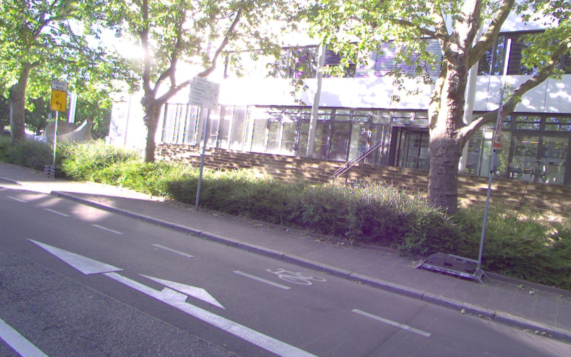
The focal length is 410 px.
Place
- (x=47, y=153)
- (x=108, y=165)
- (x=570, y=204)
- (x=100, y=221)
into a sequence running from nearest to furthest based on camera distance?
(x=100, y=221) < (x=570, y=204) < (x=108, y=165) < (x=47, y=153)

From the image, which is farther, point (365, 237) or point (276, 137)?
point (276, 137)

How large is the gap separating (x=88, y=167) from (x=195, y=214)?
630cm

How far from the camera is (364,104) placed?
23.0 meters

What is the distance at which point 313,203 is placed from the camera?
9758 mm

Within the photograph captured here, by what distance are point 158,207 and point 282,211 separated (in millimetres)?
3648

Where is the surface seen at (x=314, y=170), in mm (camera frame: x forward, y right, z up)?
(18606, 1348, 328)

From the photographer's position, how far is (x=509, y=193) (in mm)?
13858

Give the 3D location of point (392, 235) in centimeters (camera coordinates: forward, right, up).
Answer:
(876, 235, -120)

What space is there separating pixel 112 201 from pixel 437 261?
890cm

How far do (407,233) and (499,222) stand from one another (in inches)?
93.2

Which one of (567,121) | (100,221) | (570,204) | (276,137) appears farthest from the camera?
(276,137)

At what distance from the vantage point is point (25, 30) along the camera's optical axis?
1704 cm

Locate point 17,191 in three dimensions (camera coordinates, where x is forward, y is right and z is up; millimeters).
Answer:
(12216, -7586, -352)

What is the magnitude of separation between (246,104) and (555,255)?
23293 mm

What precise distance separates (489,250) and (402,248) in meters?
1.62

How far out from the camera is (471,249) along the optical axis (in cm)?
745

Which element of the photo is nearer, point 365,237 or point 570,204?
point 365,237

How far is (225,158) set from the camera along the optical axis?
22218 mm

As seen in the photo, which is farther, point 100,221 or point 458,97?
point 100,221

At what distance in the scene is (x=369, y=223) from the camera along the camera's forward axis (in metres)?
8.84

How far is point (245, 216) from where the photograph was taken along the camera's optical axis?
10.9 m

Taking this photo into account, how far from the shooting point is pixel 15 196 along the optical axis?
11.1m
